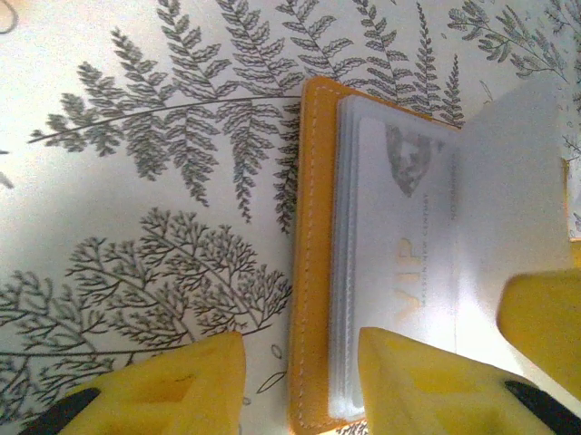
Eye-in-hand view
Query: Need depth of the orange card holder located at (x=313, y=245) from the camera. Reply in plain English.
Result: It's roughly 10.1 cm from the lens.
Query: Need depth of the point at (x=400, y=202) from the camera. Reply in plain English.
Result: It's roughly 11.4 cm from the lens.
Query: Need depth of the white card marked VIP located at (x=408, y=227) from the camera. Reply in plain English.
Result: It's roughly 11.6 cm from the lens.
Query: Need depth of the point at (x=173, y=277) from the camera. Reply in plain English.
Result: It's roughly 8.9 cm from the lens.
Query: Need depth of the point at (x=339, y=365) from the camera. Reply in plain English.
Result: It's roughly 10.0 cm from the lens.
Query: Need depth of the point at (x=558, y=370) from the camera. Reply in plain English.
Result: It's roughly 6.8 cm from the lens.
